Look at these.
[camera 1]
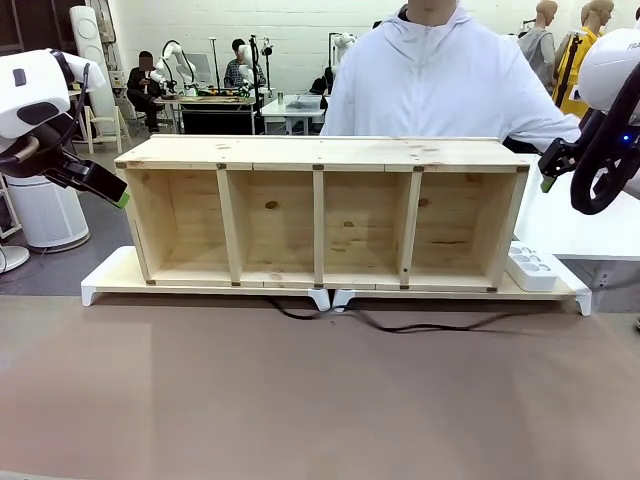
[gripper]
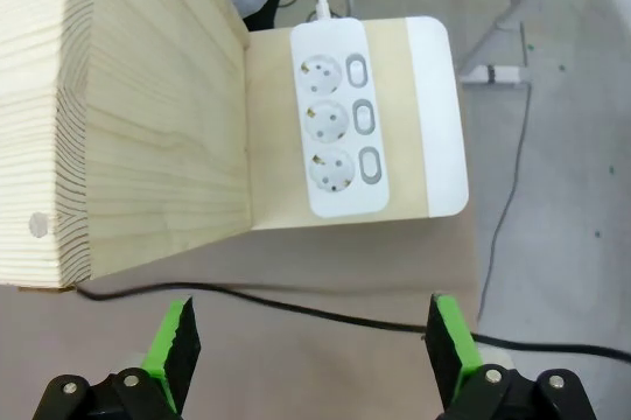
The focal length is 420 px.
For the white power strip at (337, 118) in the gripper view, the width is 7 centimeters.
